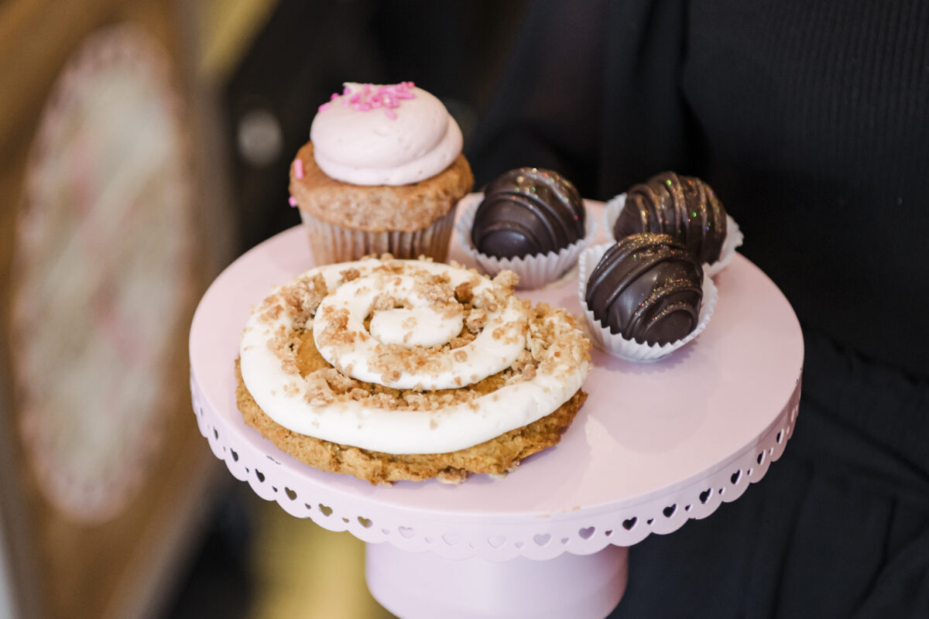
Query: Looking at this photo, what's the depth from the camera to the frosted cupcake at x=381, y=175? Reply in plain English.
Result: Along the camera's viewing axis, the frosted cupcake at x=381, y=175 is 54.8cm out.
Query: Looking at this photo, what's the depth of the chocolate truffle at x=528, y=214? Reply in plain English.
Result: Along the camera's viewing axis, the chocolate truffle at x=528, y=214 is 54.6cm out.
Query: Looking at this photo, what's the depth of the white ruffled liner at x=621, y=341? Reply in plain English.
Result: Along the camera's viewing axis, the white ruffled liner at x=621, y=341 is 51.1cm out.
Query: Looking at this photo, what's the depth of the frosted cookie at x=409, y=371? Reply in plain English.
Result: Along the camera's viewing axis, the frosted cookie at x=409, y=371 is 47.2cm out.
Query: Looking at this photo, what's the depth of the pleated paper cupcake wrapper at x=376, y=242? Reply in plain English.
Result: Along the camera's viewing axis, the pleated paper cupcake wrapper at x=376, y=242 is 56.7cm out.
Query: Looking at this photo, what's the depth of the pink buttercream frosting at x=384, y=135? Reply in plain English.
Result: Along the camera's viewing axis, the pink buttercream frosting at x=384, y=135 is 54.2cm out.
